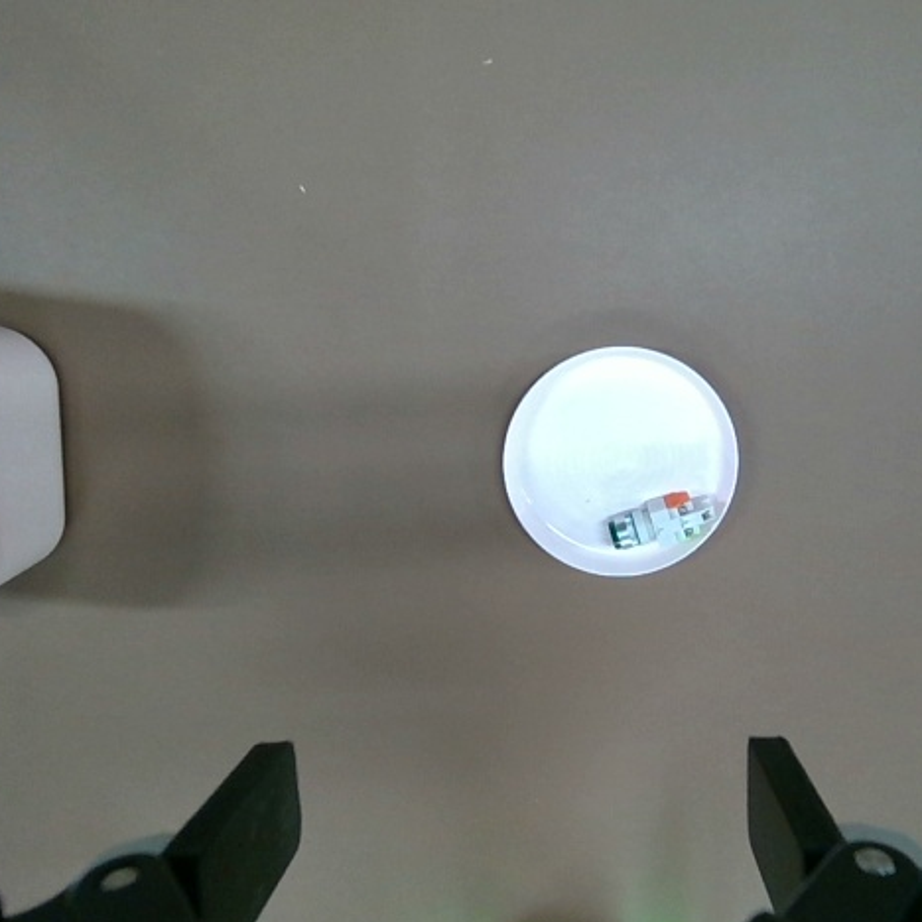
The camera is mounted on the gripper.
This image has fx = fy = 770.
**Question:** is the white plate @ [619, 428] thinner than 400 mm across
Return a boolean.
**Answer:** true

